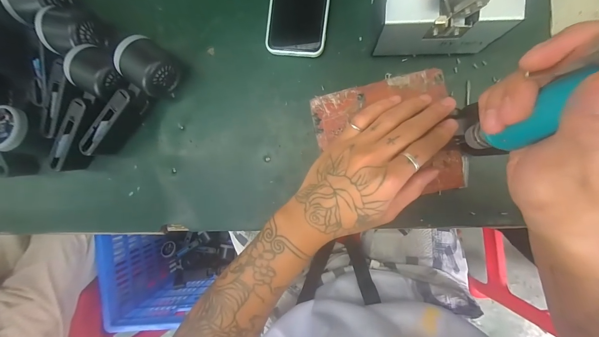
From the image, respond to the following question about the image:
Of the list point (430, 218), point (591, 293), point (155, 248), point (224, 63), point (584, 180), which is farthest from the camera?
point (155, 248)

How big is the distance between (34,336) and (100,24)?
28.52 inches

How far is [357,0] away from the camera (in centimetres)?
33.3

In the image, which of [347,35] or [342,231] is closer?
[342,231]

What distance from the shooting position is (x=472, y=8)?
0.778ft

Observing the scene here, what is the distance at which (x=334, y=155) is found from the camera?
260 mm

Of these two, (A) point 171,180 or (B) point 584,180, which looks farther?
(A) point 171,180

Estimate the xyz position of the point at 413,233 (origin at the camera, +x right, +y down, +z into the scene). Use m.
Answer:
(0.213, 0.122, 0.493)

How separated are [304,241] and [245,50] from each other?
0.844ft

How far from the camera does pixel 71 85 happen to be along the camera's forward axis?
0.333m

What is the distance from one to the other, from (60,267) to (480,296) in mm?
1318

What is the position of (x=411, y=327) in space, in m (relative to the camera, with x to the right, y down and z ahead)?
(0.137, 0.195, 0.323)

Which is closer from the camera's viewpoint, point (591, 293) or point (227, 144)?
point (591, 293)

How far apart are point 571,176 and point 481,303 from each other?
1098 millimetres

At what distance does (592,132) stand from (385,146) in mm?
131

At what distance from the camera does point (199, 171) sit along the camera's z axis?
1.134 ft

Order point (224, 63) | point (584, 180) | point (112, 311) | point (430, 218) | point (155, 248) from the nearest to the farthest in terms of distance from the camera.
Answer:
point (584, 180) < point (430, 218) < point (224, 63) < point (112, 311) < point (155, 248)

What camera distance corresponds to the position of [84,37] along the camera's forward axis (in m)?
0.332

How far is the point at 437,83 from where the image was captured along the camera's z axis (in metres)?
0.281

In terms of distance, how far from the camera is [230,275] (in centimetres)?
28.0

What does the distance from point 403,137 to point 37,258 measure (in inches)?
33.34

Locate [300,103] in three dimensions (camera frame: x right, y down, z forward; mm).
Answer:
(1, -84, 341)

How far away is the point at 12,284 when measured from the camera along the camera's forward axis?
0.611m
